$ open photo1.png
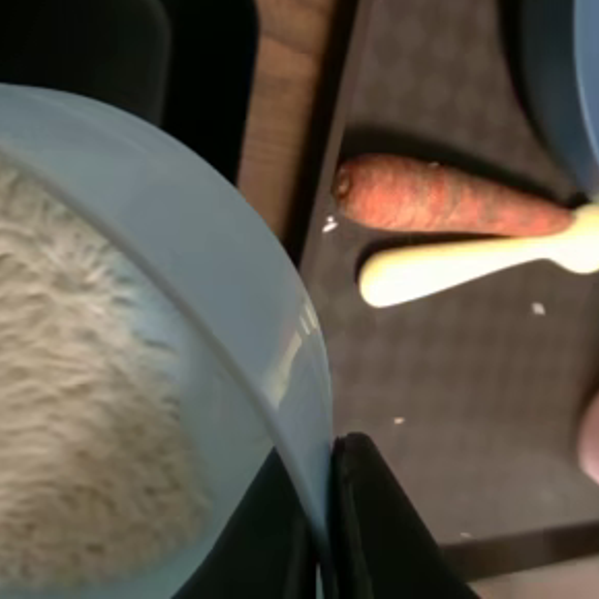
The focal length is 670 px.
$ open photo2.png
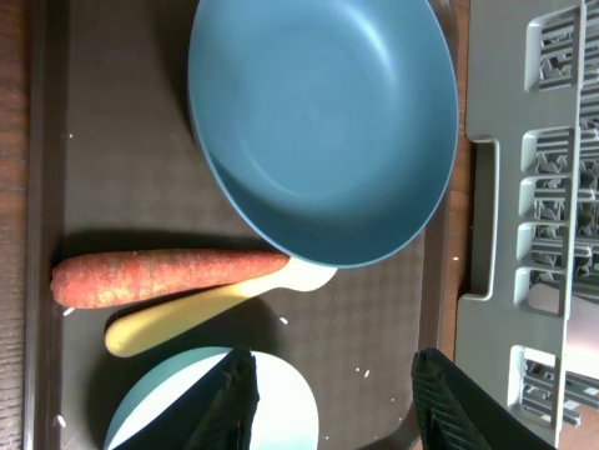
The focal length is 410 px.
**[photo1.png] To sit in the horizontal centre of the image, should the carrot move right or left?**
Left

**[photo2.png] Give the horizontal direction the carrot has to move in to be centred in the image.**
Right

